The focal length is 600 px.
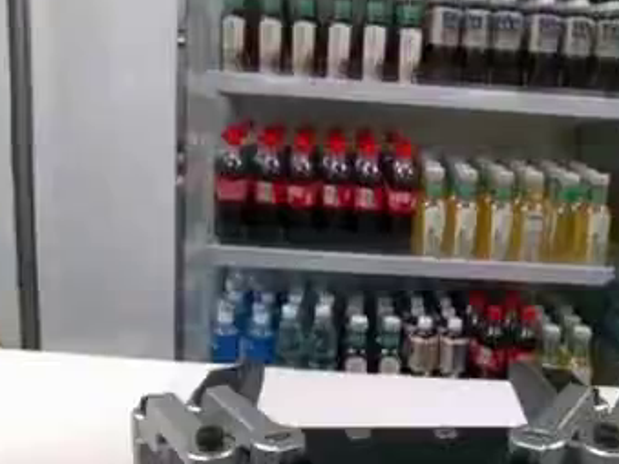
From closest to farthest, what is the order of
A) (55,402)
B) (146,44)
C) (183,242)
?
(55,402), (183,242), (146,44)

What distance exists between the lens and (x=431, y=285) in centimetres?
150.4

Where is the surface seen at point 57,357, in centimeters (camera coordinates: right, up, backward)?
(-24.2, -12.0, -60.1)

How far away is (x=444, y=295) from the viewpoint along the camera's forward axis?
4.834 ft

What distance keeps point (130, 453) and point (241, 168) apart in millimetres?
898

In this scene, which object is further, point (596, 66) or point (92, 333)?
point (92, 333)

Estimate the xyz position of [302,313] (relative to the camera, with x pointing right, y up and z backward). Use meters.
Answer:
(-0.013, -0.180, -1.349)

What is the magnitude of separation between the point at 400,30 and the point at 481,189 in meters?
0.382

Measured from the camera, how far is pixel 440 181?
1281 mm

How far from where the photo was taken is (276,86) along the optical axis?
125.4 cm

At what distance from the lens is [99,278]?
6.484 feet

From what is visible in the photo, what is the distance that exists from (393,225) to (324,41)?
419 mm

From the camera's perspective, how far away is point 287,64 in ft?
4.208

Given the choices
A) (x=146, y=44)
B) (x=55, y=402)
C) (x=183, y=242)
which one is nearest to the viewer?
(x=55, y=402)

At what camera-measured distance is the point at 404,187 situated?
128.2 cm

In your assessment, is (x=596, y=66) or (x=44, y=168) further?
(x=44, y=168)

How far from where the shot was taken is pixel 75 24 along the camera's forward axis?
1831mm

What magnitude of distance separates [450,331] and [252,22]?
2.566 feet

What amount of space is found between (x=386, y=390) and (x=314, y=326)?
30.50 inches

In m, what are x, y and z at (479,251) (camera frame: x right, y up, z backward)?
(0.374, -0.042, -1.299)

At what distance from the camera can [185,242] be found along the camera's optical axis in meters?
1.220

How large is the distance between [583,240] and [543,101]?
1.034 feet

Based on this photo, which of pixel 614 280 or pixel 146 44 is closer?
pixel 614 280
